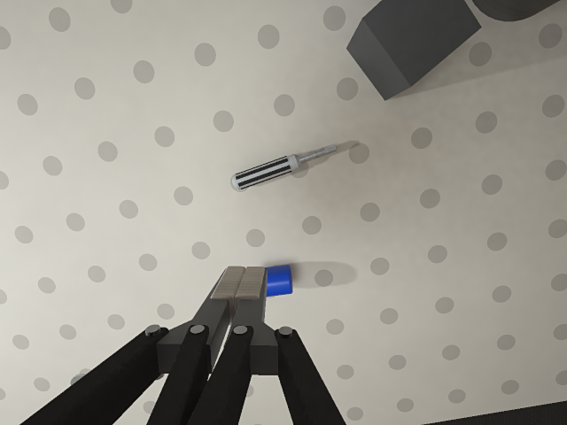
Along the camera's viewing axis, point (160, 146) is 26.4 centimetres out.
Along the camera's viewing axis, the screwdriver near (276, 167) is 25.1 centimetres out.
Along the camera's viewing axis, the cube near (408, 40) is 18.9 centimetres out.
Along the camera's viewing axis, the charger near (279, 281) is 25.7 centimetres out.
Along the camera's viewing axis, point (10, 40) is 24.8 centimetres out.
